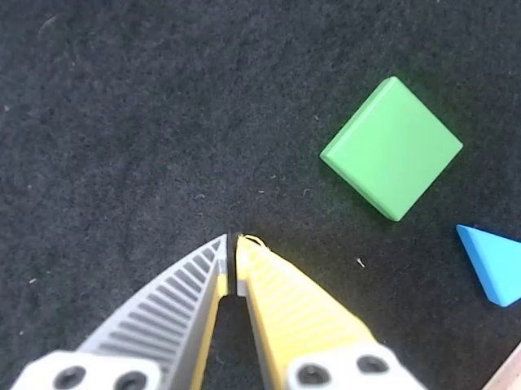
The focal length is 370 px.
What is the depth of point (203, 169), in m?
0.125
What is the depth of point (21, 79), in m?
0.117
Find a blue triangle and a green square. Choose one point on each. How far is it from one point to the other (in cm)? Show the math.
Blue triangle: pixel (493, 261), depth ≈ 13.4 cm
Green square: pixel (391, 148), depth ≈ 12.4 cm
Gap in the image plane ≈ 5.7 cm
Depth gap = 13.4 - 12.4 = 1.0 cm
Distance = √(gap in the image plane² + depth gap²) = √(5.7² + 1.0²) = 5.8 cm
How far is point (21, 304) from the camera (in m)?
0.124
